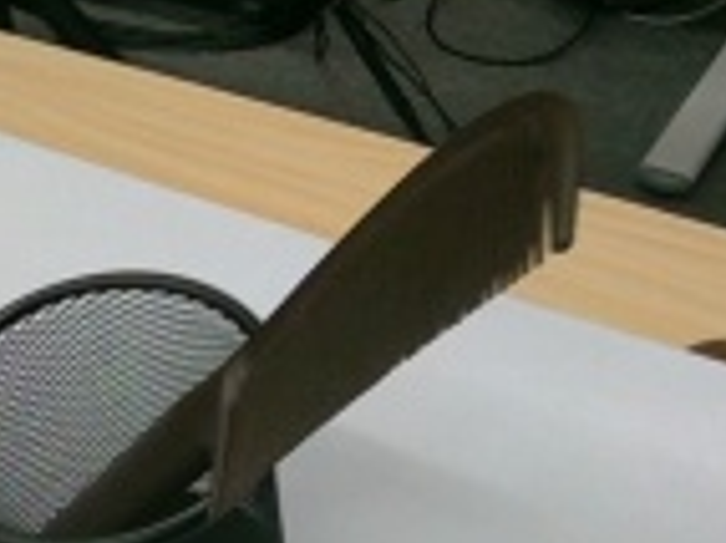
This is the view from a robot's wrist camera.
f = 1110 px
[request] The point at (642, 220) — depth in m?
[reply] 0.490 m.
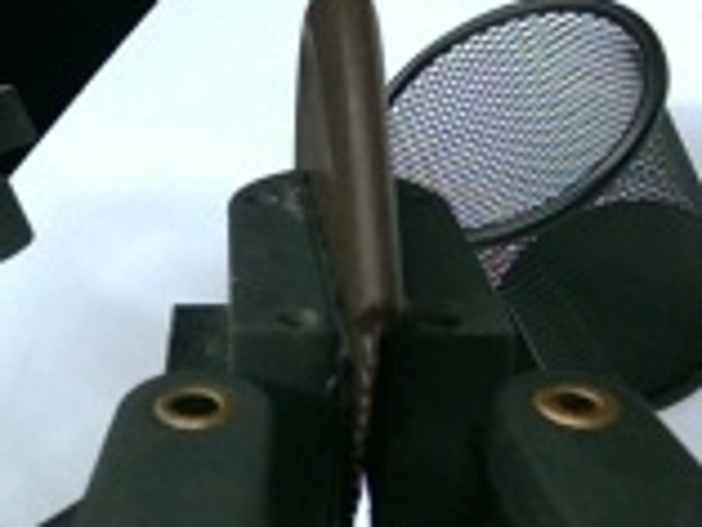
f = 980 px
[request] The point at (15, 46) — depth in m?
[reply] 1.327 m.
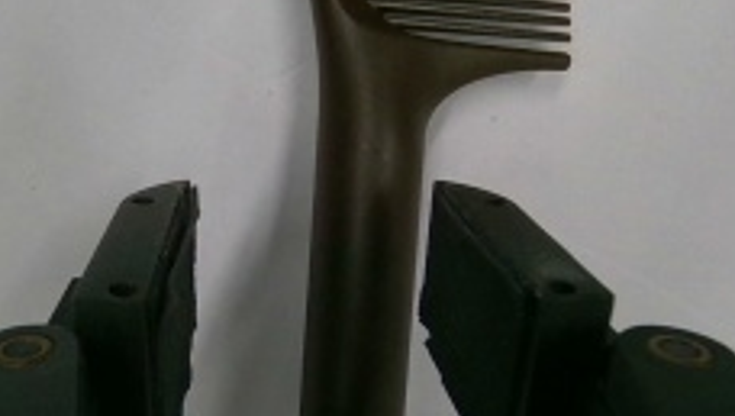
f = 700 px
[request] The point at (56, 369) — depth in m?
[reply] 0.063 m.
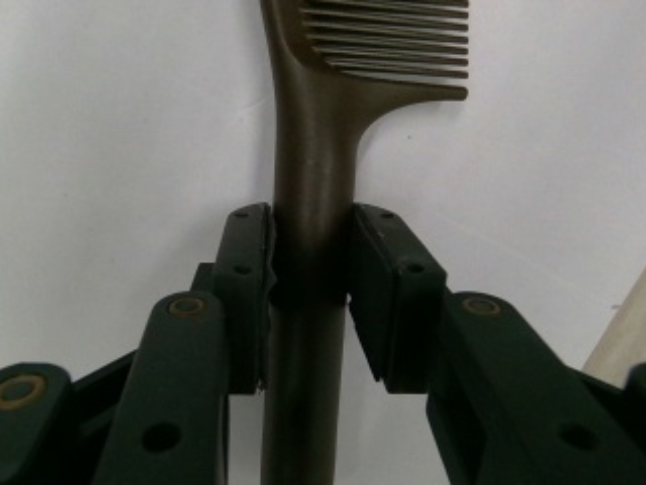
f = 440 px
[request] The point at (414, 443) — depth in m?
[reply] 0.134 m.
